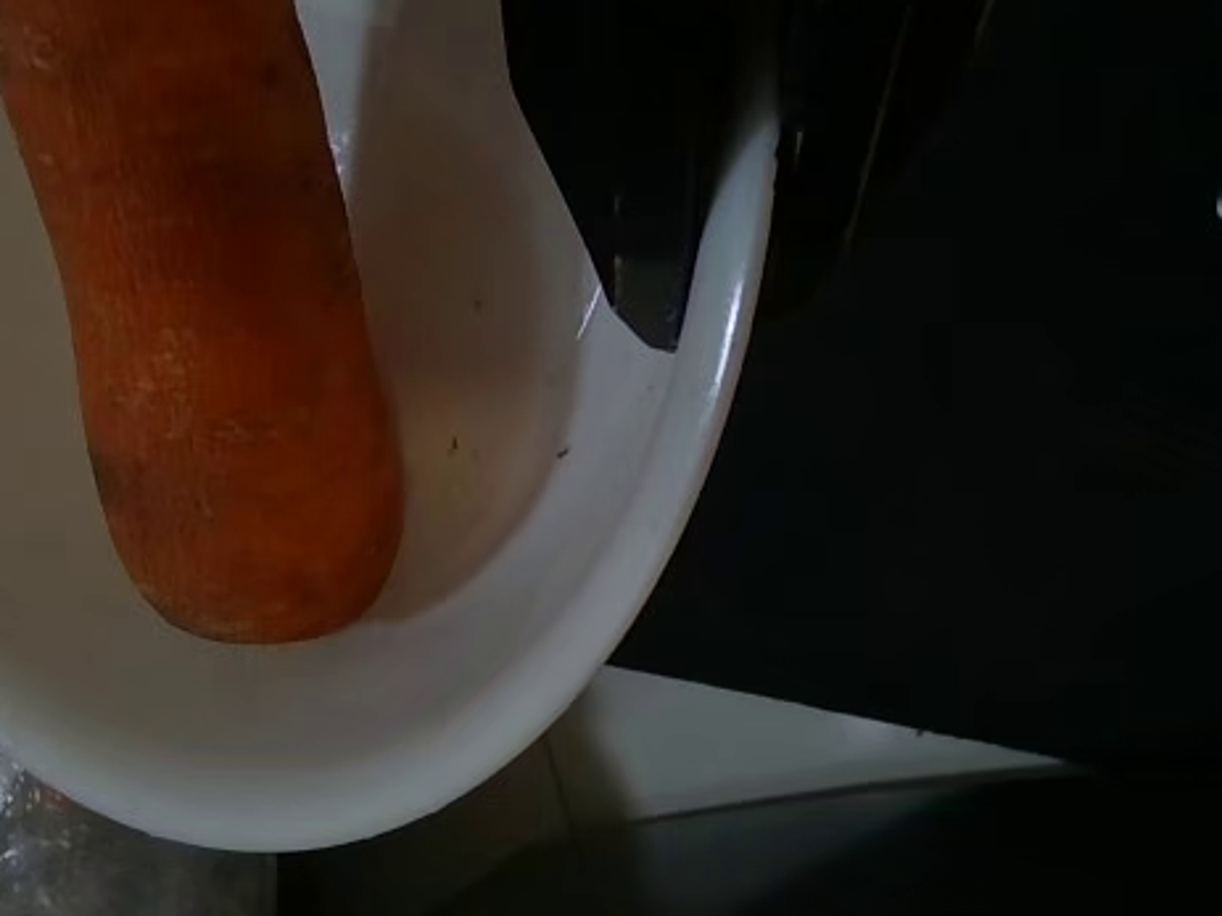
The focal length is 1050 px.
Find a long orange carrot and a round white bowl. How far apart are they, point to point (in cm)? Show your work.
Long orange carrot: at (196, 212), depth ≈ 10.1 cm
Round white bowl: at (434, 716), depth ≈ 10.5 cm
Offset in the image plane ≈ 5.5 cm
Depth offset = 10.5 − 10.1 = 0.4 cm
Total distance = √(offset in the image plane² + depth offset²) = √(5.5² + 0.4²) = 5.5 cm
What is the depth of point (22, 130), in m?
0.10
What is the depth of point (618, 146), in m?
0.07
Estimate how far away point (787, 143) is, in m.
0.07
